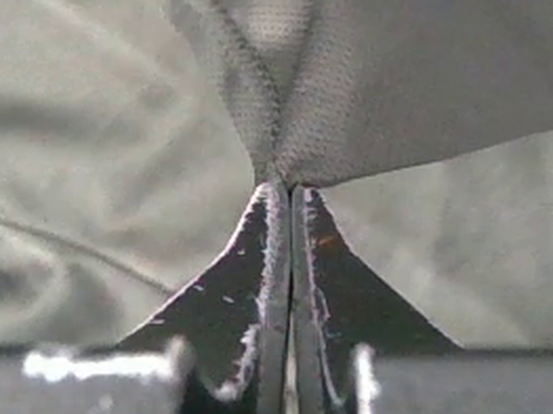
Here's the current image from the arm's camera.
1. Can you tell if the spot at pixel (240, 345) is closer to the camera than the spot at pixel (70, 307)?
Yes
2. I want to know how far the spot at pixel (7, 261) is from the camera. Measure in cm.
31.1 cm
3. For this image, is the camera closer to the spot at pixel (253, 185) or not, when compared with the spot at pixel (421, 137)?
No
4. If I'm looking through this camera, how far away is the spot at pixel (156, 276) (cm)?
28.1 cm
5. For this image, determine the depth of the spot at pixel (440, 362). Measure in cm.
4.1 cm
